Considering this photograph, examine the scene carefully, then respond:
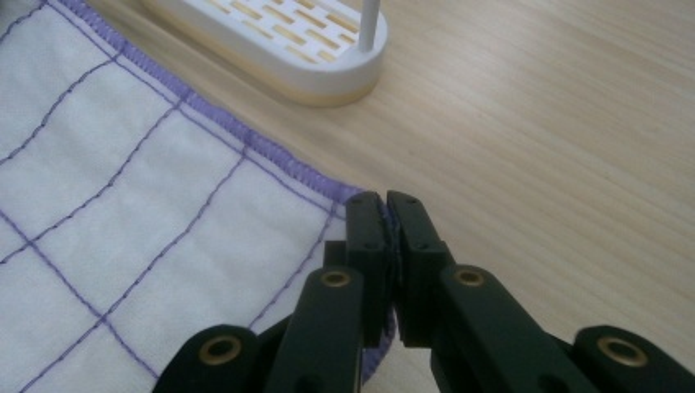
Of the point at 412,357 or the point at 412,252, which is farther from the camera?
the point at 412,357

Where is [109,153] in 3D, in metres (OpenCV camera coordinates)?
(-0.111, -0.020, 0.166)

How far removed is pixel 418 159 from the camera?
0.179 m

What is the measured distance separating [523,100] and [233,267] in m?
0.179

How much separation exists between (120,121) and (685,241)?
0.912 feet

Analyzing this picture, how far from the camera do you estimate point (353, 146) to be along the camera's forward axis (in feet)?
0.590

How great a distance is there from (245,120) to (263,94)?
2.0cm

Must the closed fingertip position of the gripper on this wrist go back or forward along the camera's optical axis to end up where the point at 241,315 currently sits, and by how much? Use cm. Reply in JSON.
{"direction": "forward", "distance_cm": 2.1}

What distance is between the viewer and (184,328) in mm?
136

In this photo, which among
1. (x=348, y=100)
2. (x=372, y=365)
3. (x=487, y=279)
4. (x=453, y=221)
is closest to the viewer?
(x=487, y=279)

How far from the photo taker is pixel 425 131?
18.7cm

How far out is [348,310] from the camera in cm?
6.1

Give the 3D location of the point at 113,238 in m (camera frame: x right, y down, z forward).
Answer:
(-0.099, 0.018, 0.150)

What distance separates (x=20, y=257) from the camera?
144mm

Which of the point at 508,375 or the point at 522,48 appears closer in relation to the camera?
the point at 508,375

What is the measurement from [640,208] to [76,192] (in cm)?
26.7

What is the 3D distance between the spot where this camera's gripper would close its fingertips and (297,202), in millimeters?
58

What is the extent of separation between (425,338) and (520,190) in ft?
0.406

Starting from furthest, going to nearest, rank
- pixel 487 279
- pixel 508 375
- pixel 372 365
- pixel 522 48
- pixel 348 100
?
pixel 522 48 > pixel 348 100 > pixel 372 365 > pixel 487 279 > pixel 508 375

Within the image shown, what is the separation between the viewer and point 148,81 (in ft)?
0.599

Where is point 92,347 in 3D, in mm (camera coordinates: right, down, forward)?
(-94, 56, 131)

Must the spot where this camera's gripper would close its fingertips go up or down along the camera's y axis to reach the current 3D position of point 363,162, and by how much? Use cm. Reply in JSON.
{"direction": "up", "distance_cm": 2.3}

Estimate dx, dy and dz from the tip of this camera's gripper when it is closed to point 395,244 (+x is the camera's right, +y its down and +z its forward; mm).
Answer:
(3, 6, -23)

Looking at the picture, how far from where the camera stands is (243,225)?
6.14 inches

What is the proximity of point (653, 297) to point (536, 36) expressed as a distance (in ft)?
0.545

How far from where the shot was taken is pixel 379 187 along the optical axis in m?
0.171

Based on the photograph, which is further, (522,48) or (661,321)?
(522,48)
